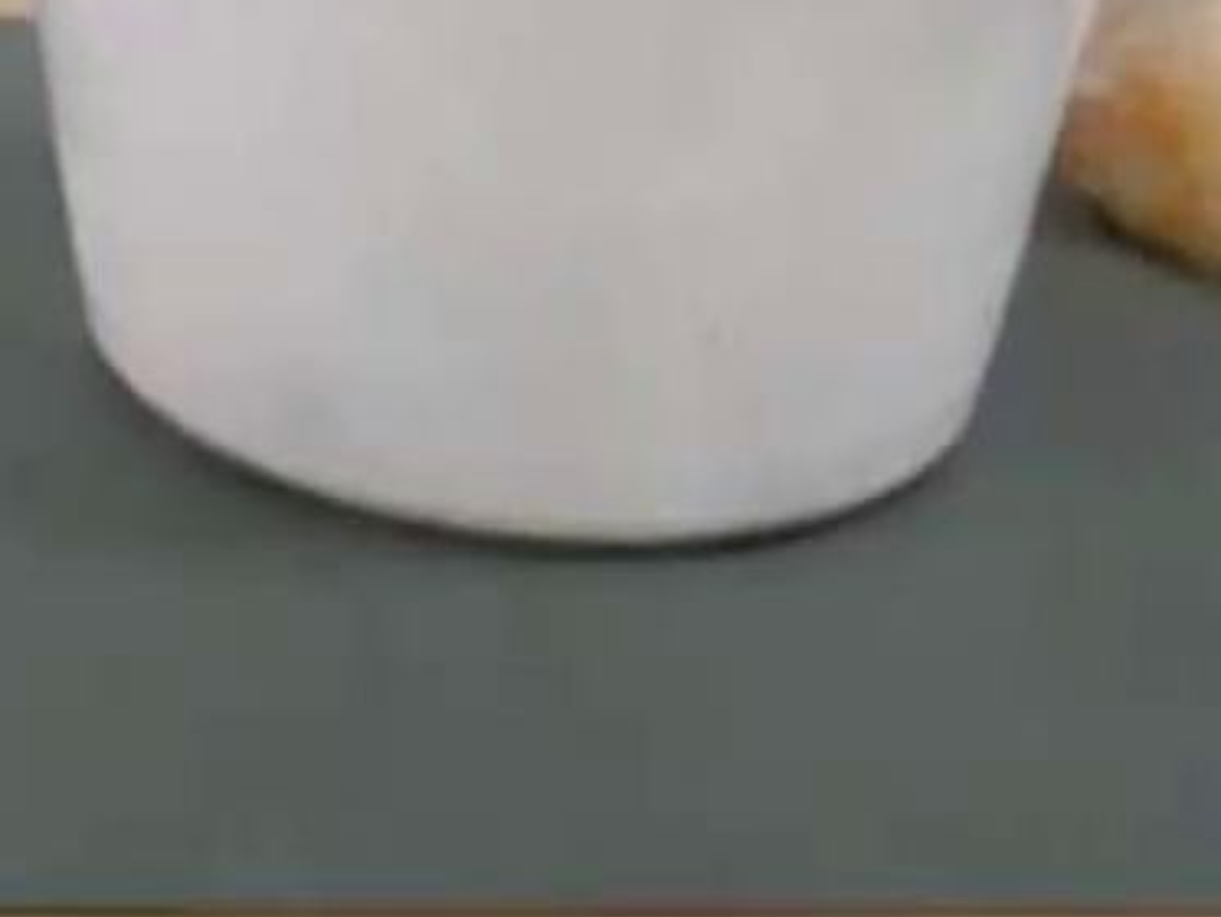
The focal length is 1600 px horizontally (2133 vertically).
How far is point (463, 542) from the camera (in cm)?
27.5
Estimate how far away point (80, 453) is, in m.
0.288
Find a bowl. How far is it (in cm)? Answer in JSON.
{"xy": [564, 129], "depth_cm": 23.4}
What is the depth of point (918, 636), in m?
0.264
